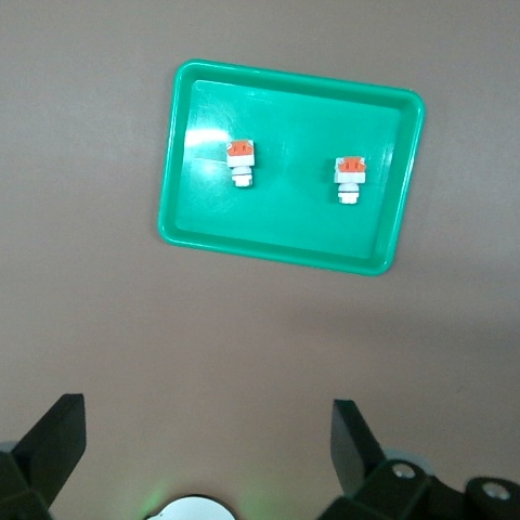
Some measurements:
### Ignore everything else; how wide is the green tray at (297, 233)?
13.3 in

